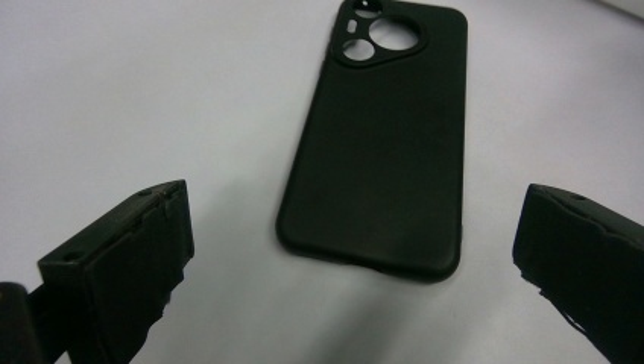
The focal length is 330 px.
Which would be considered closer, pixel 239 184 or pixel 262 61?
pixel 239 184

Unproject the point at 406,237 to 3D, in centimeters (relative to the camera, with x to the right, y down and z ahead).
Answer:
(3.5, 2.3, 13.4)

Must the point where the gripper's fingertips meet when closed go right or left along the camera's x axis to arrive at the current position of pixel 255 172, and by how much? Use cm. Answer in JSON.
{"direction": "left", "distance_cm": 4.1}

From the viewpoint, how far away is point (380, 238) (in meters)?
0.133

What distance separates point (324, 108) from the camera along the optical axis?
0.161 metres

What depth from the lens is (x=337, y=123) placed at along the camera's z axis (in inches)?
6.18

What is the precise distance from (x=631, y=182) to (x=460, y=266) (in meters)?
0.096

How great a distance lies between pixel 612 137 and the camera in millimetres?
165

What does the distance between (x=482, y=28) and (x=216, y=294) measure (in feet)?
0.688

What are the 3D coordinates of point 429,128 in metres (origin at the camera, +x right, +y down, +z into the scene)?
(0.052, -0.025, 0.156)

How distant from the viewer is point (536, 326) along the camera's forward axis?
0.128 metres

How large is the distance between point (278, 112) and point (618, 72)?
19.2 cm

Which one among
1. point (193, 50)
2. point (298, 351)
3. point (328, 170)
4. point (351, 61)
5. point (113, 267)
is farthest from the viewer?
point (193, 50)

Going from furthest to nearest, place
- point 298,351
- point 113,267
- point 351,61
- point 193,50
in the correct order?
point 193,50 → point 351,61 → point 298,351 → point 113,267

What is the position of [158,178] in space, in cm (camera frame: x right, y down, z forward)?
(-7.7, -0.2, 15.6)

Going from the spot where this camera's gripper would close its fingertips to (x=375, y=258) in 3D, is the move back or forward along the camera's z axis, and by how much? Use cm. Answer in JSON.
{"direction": "forward", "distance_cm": 1.9}

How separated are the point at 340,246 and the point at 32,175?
0.152 m

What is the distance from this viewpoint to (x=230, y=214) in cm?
14.8

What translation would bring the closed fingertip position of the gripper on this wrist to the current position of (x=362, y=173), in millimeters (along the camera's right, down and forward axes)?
(8, -10, 33)

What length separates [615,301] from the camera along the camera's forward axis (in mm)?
64

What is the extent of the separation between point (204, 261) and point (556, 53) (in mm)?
223

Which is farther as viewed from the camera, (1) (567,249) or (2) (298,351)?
(2) (298,351)

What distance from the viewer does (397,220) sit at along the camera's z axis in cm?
13.7

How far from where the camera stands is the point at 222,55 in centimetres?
19.1

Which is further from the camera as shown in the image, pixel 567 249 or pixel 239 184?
pixel 239 184

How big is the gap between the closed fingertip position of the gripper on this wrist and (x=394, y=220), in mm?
33

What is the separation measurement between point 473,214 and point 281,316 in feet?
0.309
